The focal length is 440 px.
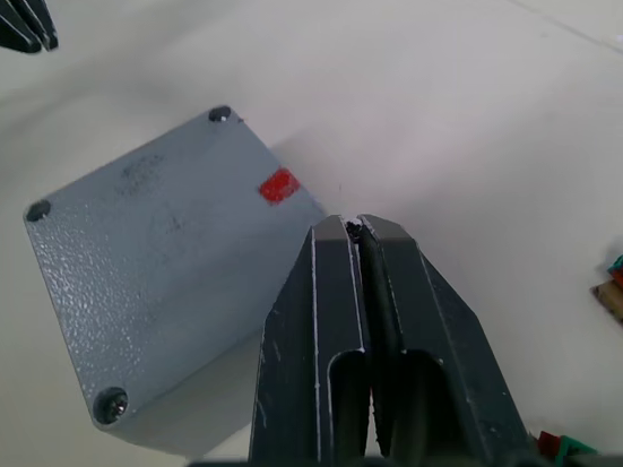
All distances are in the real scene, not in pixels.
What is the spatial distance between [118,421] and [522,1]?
29.9cm

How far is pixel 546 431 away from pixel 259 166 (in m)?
0.118

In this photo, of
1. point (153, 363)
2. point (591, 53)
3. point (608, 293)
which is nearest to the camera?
point (153, 363)

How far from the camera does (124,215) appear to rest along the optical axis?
0.423 ft

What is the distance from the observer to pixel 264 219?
123mm

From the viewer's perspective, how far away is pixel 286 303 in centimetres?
6.8

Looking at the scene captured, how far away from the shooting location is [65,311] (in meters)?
0.116

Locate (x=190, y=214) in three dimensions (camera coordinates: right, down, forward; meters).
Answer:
(-0.035, -0.006, 0.128)

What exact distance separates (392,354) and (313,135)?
170 mm

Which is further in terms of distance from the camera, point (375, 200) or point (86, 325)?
point (375, 200)

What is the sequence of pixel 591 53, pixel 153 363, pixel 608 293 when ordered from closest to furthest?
1. pixel 153 363
2. pixel 608 293
3. pixel 591 53

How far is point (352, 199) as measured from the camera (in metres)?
0.192

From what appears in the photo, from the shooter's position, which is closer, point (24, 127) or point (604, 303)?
point (604, 303)

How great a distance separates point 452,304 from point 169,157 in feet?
0.350

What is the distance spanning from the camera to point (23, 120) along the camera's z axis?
0.866ft

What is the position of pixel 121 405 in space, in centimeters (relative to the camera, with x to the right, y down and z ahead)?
(-4.2, 3.8, 10.0)

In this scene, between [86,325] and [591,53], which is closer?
[86,325]

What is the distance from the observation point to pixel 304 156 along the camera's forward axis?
0.692 ft

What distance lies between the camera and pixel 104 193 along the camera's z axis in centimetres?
13.4

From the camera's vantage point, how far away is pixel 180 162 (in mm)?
141

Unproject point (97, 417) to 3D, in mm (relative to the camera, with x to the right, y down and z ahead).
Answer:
(-47, 41, 99)

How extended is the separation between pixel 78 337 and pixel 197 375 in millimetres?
33
